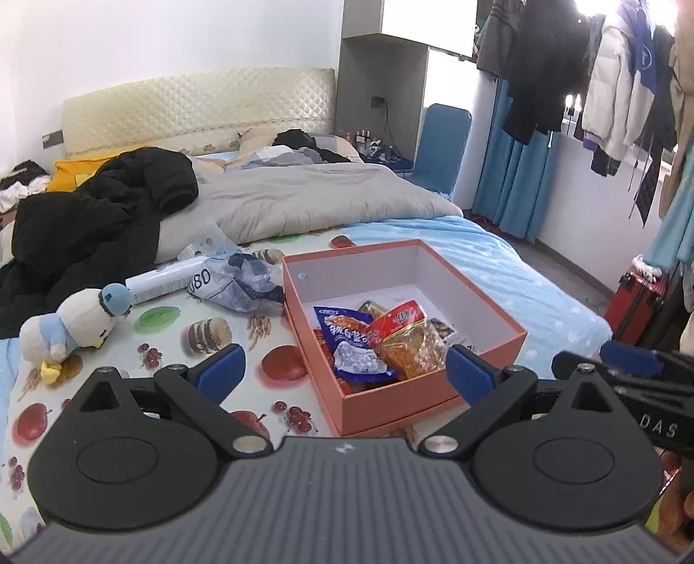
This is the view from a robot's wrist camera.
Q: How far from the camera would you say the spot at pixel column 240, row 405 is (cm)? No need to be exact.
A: 44 cm
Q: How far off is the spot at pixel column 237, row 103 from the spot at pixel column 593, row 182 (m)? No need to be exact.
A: 2.36 m
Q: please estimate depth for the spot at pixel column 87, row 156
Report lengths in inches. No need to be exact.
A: 54 in
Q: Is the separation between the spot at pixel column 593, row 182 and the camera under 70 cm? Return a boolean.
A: False
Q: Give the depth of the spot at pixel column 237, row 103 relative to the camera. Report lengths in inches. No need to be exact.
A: 67 in
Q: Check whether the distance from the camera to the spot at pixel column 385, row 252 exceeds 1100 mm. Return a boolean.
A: False
